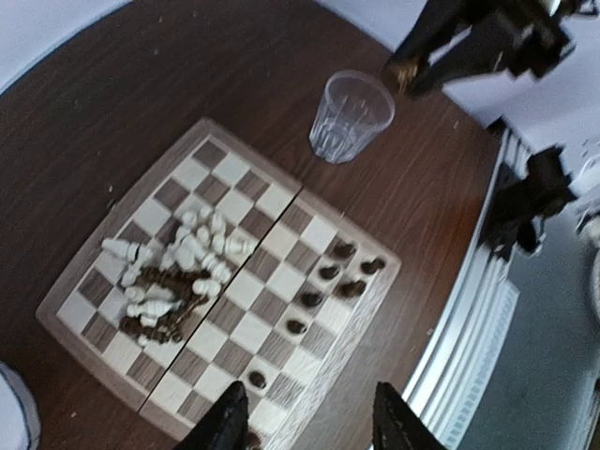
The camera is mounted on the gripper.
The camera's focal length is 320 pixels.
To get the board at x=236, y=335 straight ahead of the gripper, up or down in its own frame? down
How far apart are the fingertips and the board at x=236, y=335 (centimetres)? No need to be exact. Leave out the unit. 21
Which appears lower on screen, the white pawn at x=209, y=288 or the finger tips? the finger tips
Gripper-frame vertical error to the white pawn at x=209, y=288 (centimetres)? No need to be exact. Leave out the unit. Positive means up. -7
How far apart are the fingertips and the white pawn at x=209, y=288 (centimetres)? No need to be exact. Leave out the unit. 19
